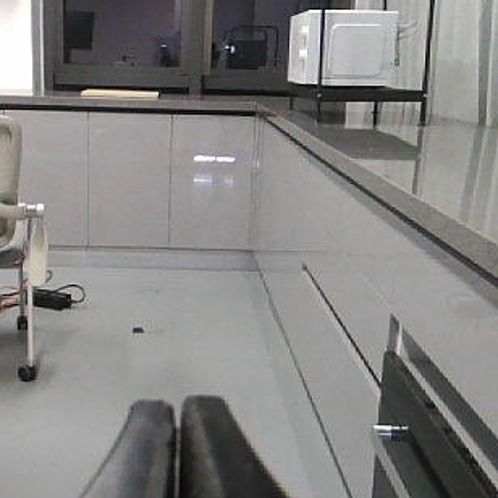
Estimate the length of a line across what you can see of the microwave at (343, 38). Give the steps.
Physical span ~ 23.4 cm
Endpoints: (343, 10), (343, 84)
Apparent span = 84 - 10 = 74 px
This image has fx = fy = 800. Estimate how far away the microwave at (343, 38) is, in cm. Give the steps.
Depth = focal length * physical span / apparent span = 800 * 23.4 / 74 = 253.0 cm
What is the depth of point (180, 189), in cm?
401.3
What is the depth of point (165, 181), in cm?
400.2
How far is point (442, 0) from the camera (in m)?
3.162
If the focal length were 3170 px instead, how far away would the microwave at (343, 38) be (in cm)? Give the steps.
Depth = focal length * physical span / apparent span = 3170 * 23.4 / 74 = 1002.4 cm
